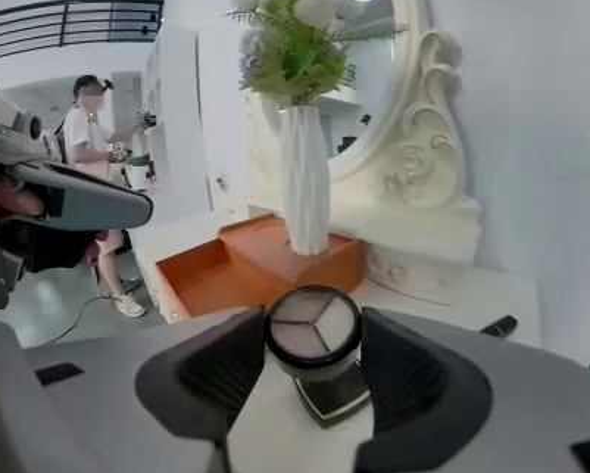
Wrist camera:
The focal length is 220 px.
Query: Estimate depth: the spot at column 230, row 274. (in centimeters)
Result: 41.0 centimeters from the camera.
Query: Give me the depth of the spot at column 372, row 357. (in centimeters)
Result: About 9.0 centimeters.
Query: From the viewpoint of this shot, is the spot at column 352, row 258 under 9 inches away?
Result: No.
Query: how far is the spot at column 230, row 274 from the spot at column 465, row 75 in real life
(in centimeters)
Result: I'd say 56.0 centimeters.
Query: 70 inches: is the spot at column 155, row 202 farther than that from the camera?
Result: No.
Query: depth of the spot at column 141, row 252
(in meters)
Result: Roughly 0.567 meters from the viewpoint.
